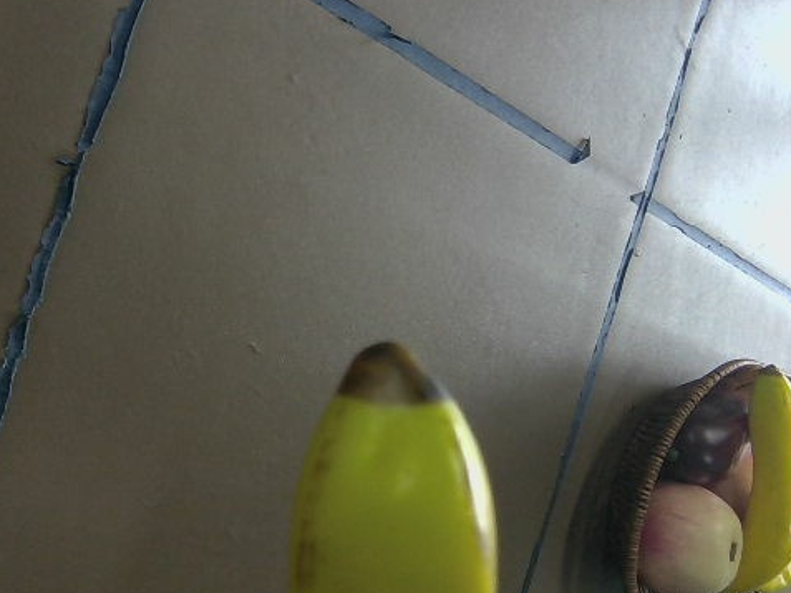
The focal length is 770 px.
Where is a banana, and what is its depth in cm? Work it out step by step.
Location: (393, 520)
Opposite edges: (297, 491), (490, 491)
Size in the image = 490 - 297 = 193 px
Real size ≈ 3.5 cm
Distance from the camera = focal length * real size / size in the image = 770 * 3.5 / 193 = 14.0 cm
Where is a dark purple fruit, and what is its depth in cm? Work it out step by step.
Location: (707, 446)
Opposite edges: (689, 483), (735, 391)
Size in the image = sqrt((735 - 689)^2 + (483 - 391)^2) = 103 px
Real size ≈ 8.0 cm
Distance from the camera = focal length * real size / size in the image = 770 * 8.0 / 103 = 59.8 cm
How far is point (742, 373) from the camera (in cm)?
59.4
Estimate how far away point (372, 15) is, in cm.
36.9
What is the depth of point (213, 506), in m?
0.358
